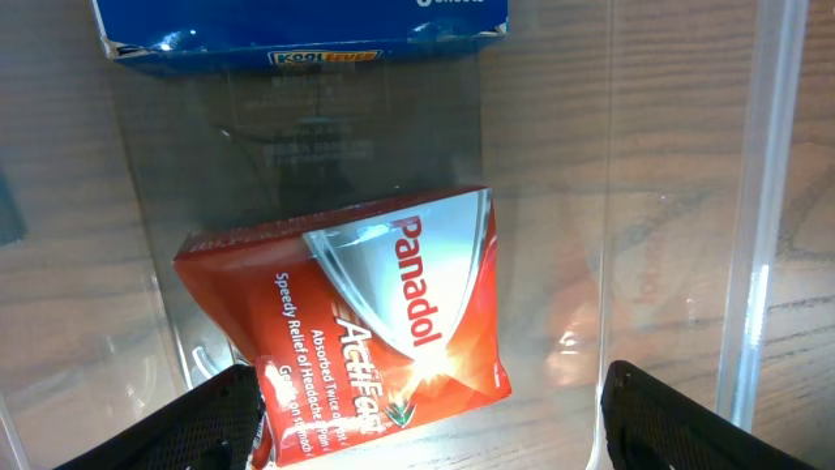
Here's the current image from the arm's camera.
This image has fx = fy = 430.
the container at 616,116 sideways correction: right by 3 inches
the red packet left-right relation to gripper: left
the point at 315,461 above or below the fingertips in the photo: below
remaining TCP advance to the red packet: 1 inch
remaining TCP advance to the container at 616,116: 4 inches
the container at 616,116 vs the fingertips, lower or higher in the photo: higher
